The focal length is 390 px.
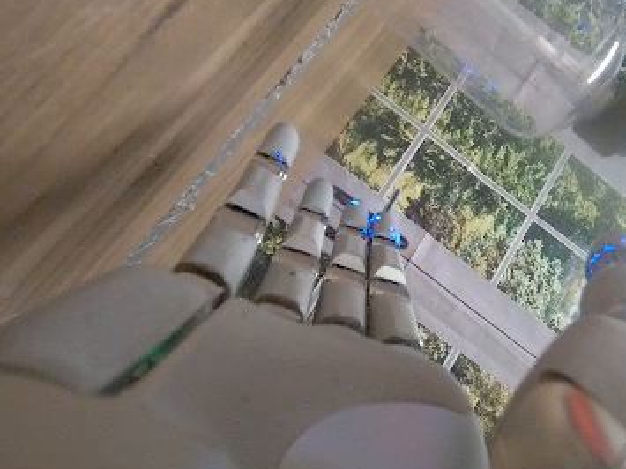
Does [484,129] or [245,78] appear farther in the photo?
[484,129]

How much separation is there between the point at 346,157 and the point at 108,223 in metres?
0.367

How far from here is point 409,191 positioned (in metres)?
0.532

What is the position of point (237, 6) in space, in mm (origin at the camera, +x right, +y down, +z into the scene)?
(-30, -91, 182)

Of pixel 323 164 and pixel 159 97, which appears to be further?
pixel 323 164

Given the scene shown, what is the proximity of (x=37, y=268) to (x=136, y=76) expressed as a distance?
0.285 feet

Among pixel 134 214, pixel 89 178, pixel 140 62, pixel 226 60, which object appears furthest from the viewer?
pixel 134 214

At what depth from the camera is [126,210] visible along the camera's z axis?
0.715 ft

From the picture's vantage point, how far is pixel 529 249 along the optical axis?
518 millimetres

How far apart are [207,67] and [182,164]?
58 mm

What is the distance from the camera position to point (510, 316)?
50.9cm

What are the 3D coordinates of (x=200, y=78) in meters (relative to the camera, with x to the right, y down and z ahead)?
(-0.048, -0.065, 0.194)

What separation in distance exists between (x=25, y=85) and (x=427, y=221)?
0.463 meters

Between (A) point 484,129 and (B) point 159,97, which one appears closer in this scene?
(B) point 159,97

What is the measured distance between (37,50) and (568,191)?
23.80 inches

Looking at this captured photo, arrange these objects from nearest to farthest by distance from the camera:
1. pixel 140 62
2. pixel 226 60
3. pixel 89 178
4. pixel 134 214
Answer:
1. pixel 140 62
2. pixel 89 178
3. pixel 226 60
4. pixel 134 214

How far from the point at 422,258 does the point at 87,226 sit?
40.6 cm

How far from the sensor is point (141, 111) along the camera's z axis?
0.584 feet

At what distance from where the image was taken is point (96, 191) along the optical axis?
0.623 ft

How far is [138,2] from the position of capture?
0.461 feet

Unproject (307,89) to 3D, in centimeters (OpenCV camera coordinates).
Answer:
(-0.1, -10.6, 32.1)

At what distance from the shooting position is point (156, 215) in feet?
0.816

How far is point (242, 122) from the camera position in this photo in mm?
264
